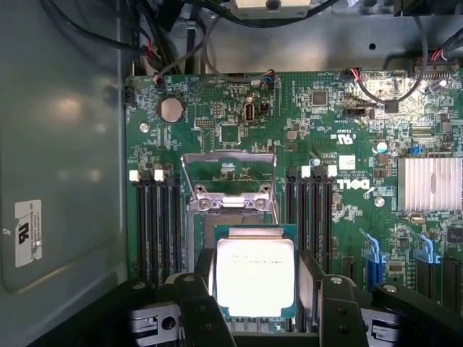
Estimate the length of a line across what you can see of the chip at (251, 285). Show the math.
Physical span ≈ 4.4 cm
Opposite edges: (251, 227), (251, 317)
Apparent span = 317 - 227 = 90 px
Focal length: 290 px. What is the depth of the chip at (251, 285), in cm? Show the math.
Depth = focal length * physical span / apparent span = 290 * 4.4 / 90 = 14.2 cm
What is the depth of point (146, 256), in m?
0.242
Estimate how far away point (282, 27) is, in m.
0.243
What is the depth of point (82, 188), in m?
0.183
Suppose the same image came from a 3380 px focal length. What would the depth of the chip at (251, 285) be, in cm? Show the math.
Depth = focal length * physical span / apparent span = 3380 * 4.4 / 90 = 165.2 cm
